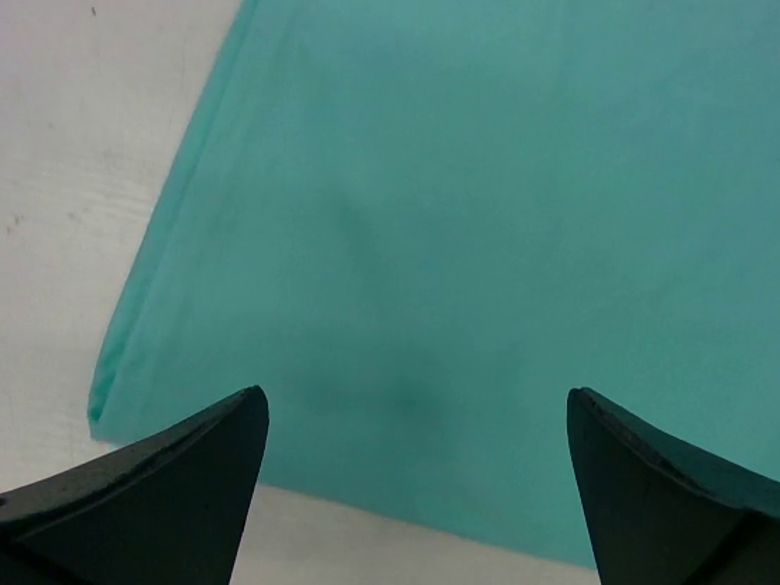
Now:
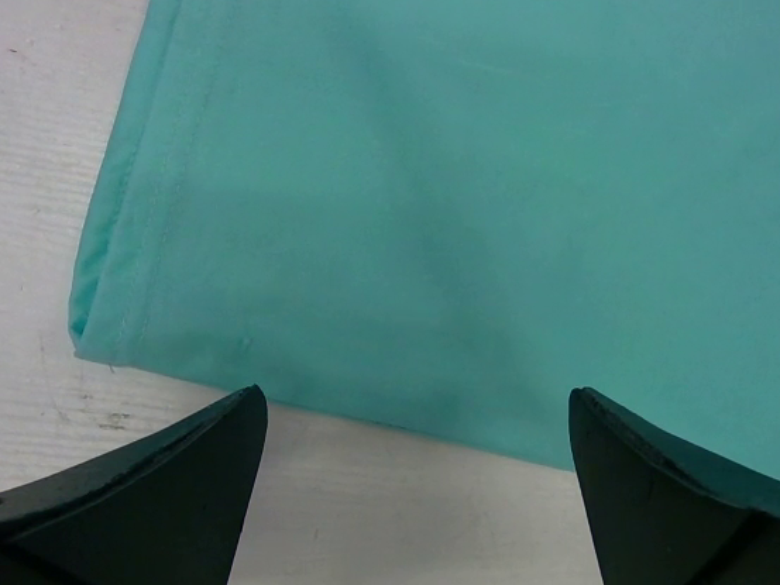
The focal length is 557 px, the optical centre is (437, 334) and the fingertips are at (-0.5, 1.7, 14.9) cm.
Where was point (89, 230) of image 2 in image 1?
[110, 335]
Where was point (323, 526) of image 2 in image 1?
out of view
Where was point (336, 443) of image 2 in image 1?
[304, 528]
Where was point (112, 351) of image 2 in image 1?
[122, 434]
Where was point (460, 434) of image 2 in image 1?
[414, 516]
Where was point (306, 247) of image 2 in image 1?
[287, 357]
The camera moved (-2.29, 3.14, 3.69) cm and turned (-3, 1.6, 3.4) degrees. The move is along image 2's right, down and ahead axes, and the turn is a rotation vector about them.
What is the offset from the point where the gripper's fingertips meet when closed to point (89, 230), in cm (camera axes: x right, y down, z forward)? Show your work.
Same point in image 1: (110, 335)
Lens distortion: small
With the camera's turn undone = (110, 335) rotated by (3, -1.6, -3.4) degrees = (88, 326)
Parallax in y = 326 − 230 = 96 px
Pixels from centre = 326 − 334 = -8 px
Depth = (focal length × move down − pixels from centre × move ahead) / parallax = (557 × 3.14 − (-8) × 3.69) / 96 = (1748.98 − (-29.52)) / 96 = 1778.5 / 96 = 18.5 cm
Right of the camera = (x − centre x) × depth / focal length = (89 − 437) × 18.5 / 557 = -11.6 cm
Down from the camera = (y − centre y) × depth / focal length = (230 − 334) × 18.5 / 557 = -3.5 cm
Offset = (right, down, depth) − fingertips = (-11.6, -3.5, 18.5) − (-0.5, 1.7, 14.9) = (-11.1, -5.2, 3.6) cm
Would the fingertips close on that exact spot? no
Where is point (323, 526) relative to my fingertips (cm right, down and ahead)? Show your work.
Same point in image 1: out of view, so can't triangulate
Depth ≈ 21.5 cm
Right of the camera = (x − centre x) × depth / focal length = (323 − 437) × 21.5 / 557 = -4.4 cm
Down from the camera = (y − centre y) × depth / focal length = (526 − 334) × 21.5 / 557 = 7.4 cm
Offset = (right, down, depth) − fingertips = (-4.4, 7.4, 21.5) − (-0.5, 1.7, 14.9) = (-3.9, 5.7, 6.6) cm
Would the fingertips close on that exact spot? no
